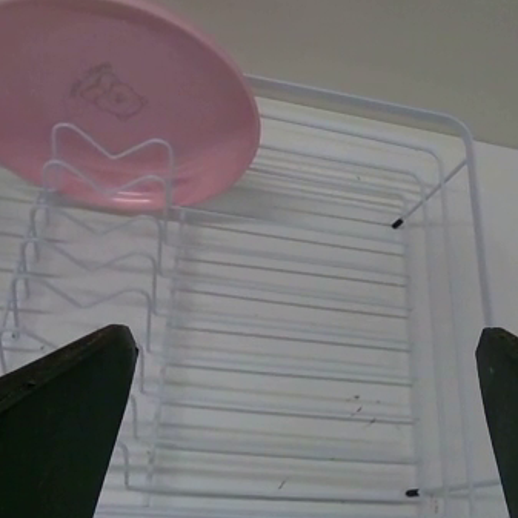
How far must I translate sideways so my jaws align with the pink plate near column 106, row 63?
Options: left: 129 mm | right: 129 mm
left: 129 mm

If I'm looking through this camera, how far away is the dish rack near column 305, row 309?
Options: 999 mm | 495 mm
495 mm

